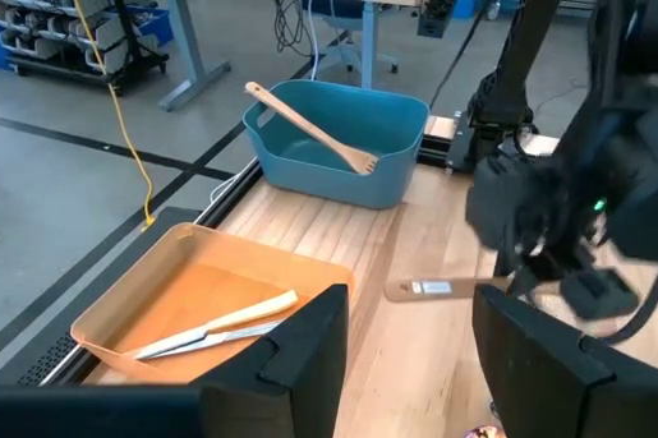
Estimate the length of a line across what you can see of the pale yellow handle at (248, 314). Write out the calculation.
Actual size: about 11.1 cm
Edge pixels: (207, 331), (296, 296)
Size in pixels = sqrt((296 - 207)^2 + (331 - 296)^2) = 96 px
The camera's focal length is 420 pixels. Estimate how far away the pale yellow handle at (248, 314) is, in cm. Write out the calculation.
Distance from the camera = focal length * actual size / size in pixels = 420 * 11.1 / 96 = 48.6 cm
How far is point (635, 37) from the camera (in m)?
0.238
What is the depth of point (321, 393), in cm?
7.5
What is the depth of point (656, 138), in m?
0.228
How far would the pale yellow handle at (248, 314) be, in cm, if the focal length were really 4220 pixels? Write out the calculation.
Distance from the camera = focal length * actual size / size in pixels = 4220 * 11.1 / 96 = 487.9 cm
